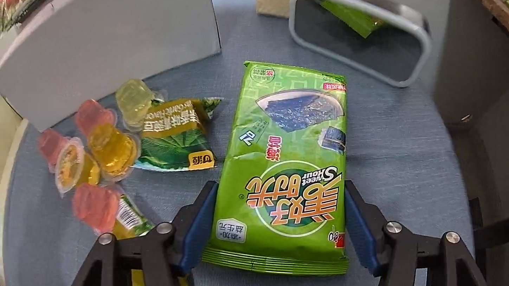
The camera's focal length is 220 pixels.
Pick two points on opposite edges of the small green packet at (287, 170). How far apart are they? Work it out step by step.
True span ≈ 6.7 cm
Endpoints: (225, 160), (343, 180)
Apparent span = √((343 - 225)² + (180 - 160)²) = 120 px
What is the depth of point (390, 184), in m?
0.14
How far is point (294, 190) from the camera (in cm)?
11.1
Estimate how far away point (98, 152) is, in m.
0.13
